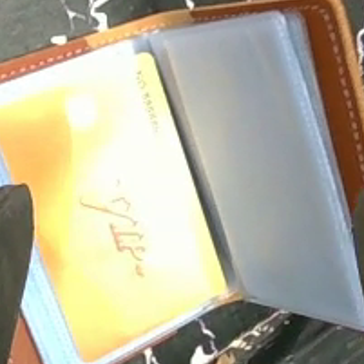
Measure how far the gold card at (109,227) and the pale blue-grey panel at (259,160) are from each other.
Just about 2.1 inches.
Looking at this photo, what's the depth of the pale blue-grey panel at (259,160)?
The pale blue-grey panel at (259,160) sits about 8.0 inches away.
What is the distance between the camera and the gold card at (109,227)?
Roughly 8.9 inches.
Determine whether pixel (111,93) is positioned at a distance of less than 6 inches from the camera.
no
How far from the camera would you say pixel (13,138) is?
Close to 8.2 inches.
